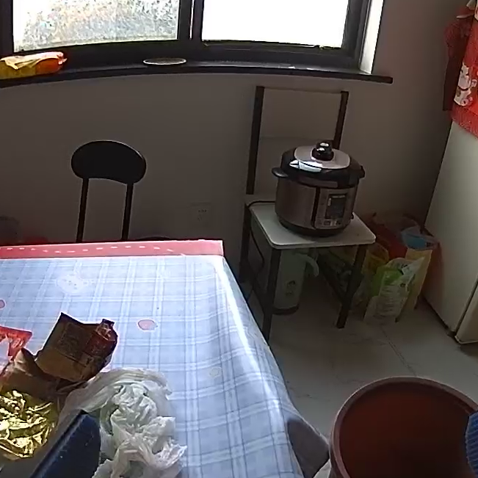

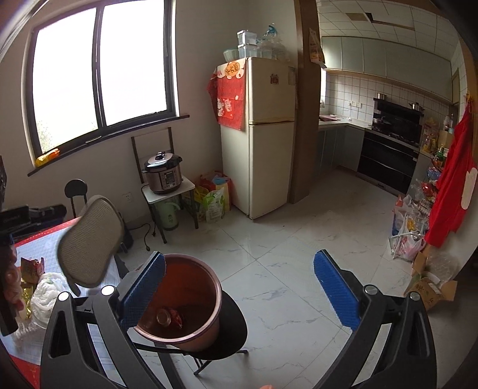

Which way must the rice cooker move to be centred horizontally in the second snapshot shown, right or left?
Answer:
right
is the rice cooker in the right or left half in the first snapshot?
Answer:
right
